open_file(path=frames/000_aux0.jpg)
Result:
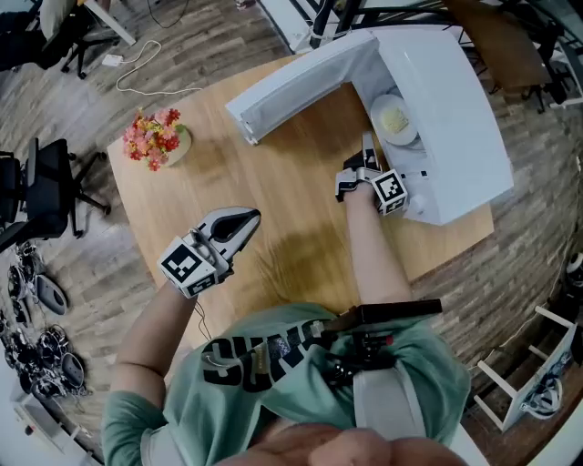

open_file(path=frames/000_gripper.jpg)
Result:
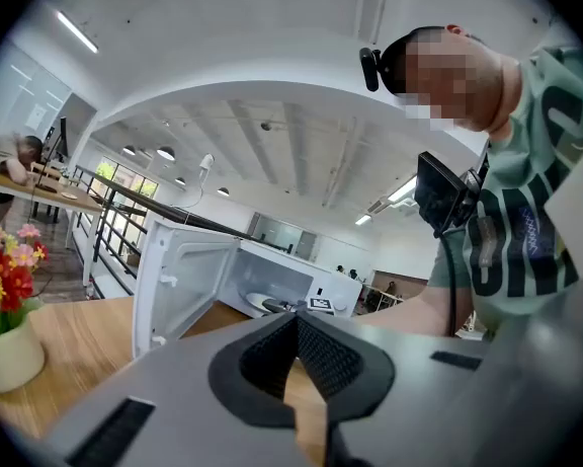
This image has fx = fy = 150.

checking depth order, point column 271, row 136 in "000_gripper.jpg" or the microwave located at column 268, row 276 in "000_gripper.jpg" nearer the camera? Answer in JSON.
{"answer": "microwave located at column 268, row 276 in \"000_gripper.jpg\""}
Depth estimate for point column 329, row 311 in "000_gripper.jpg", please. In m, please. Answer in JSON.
{"answer_m": 0.32}
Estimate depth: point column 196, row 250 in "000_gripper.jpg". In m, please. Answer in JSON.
{"answer_m": 0.25}
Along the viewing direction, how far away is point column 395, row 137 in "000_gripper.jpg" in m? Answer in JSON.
{"answer_m": 2.18}
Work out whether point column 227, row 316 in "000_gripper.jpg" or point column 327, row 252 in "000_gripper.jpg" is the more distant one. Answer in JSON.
{"answer": "point column 327, row 252 in \"000_gripper.jpg\""}
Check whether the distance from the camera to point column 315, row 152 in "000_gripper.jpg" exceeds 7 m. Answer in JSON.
{"answer": false}
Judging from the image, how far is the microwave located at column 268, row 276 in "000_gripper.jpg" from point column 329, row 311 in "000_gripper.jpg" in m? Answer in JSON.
{"answer_m": 0.47}
